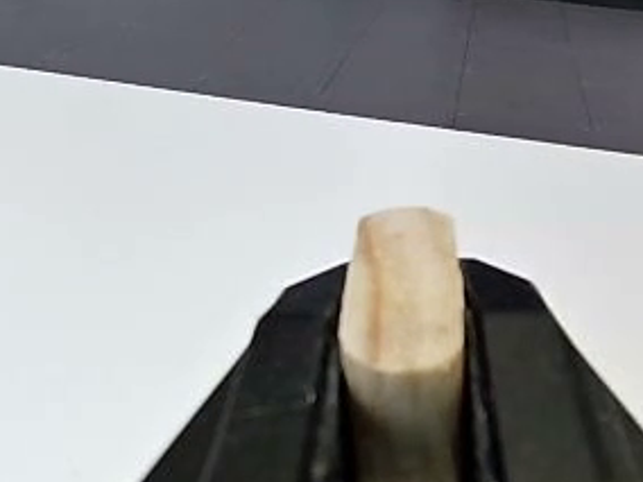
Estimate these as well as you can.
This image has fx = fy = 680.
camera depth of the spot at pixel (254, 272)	30.3 cm.
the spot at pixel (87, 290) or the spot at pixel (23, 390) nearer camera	The spot at pixel (23, 390).
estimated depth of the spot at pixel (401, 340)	6.9 cm.
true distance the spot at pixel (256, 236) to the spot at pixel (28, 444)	13.3 cm.
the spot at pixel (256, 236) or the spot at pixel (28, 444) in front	The spot at pixel (28, 444).
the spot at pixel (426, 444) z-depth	6.8 cm.
